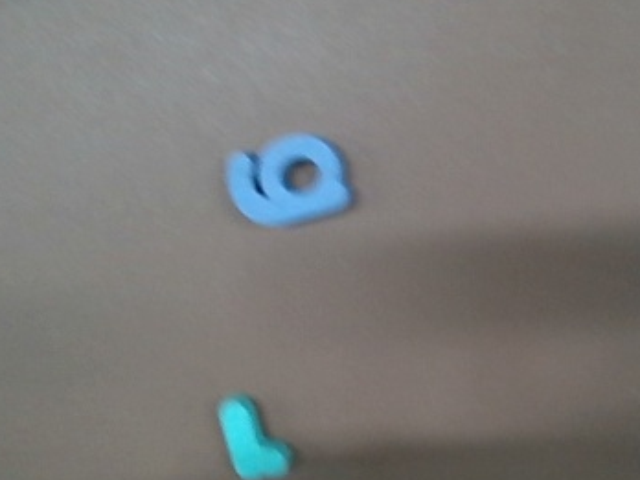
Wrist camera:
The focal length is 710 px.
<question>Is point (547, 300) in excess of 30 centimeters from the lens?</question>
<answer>No</answer>
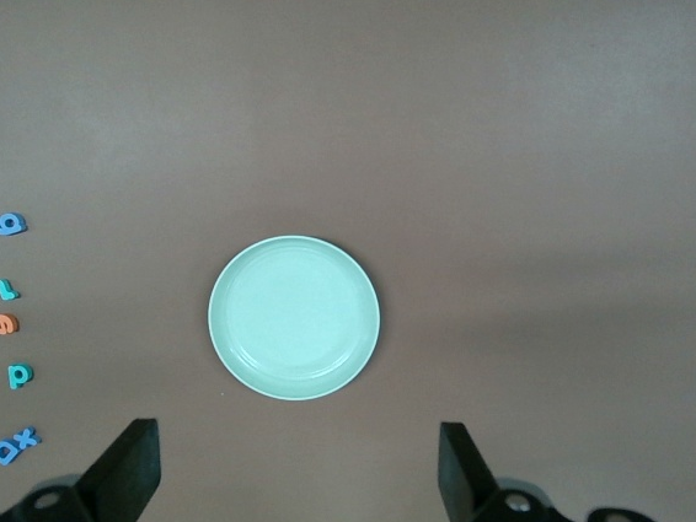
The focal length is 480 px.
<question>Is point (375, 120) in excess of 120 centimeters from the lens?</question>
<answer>No</answer>
